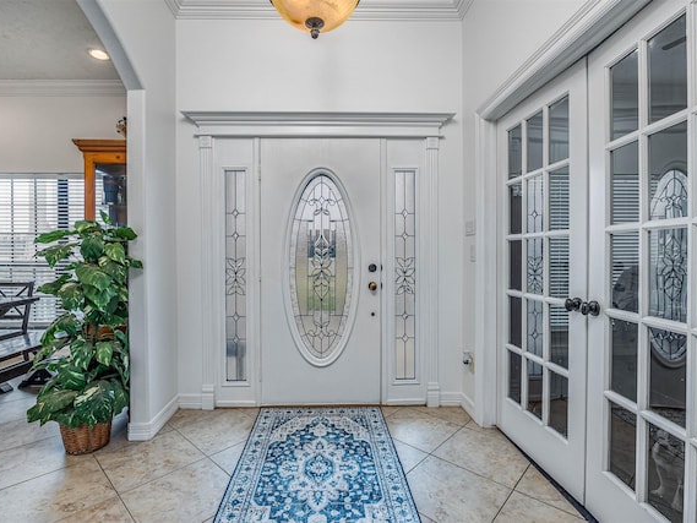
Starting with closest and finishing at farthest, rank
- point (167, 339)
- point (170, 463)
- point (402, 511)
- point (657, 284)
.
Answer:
point (657, 284) → point (402, 511) → point (170, 463) → point (167, 339)

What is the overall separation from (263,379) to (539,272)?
1992 millimetres

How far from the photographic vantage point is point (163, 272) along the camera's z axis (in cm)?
232

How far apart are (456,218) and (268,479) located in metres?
2.08

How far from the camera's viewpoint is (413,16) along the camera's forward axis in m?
2.58

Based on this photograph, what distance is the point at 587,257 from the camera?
1582 millimetres

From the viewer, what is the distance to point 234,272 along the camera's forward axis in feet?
8.54

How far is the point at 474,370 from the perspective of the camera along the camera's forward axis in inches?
95.5

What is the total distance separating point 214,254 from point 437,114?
6.37ft

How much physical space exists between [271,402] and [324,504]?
1.11m

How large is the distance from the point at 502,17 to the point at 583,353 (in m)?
1.90

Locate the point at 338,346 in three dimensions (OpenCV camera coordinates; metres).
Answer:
(-0.08, 0.64, 2.63)

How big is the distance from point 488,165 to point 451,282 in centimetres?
87

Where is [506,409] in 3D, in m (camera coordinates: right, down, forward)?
(0.99, 0.94, 2.21)

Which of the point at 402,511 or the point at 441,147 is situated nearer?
the point at 402,511

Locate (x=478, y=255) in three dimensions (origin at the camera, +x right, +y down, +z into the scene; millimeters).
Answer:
(874, -42, 2357)

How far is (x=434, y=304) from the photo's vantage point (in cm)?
263

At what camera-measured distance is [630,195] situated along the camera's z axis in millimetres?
1399

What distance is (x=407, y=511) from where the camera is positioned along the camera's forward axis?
1558mm

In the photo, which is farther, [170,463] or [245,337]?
[245,337]

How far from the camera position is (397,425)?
2.34 m

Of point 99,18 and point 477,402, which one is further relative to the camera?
point 477,402

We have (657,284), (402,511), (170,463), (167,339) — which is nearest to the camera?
(657,284)
